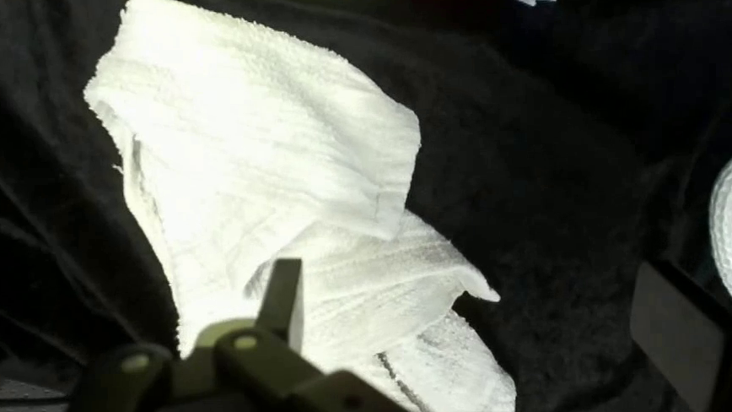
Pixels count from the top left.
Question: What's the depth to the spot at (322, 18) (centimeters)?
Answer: 28 cm

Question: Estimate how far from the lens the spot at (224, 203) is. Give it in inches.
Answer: 11 in

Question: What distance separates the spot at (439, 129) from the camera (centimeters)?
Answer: 29 cm

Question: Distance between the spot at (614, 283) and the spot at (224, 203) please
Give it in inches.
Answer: 7 in

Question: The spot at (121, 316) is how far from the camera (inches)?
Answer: 12 in

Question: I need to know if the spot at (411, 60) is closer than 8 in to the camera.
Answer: No

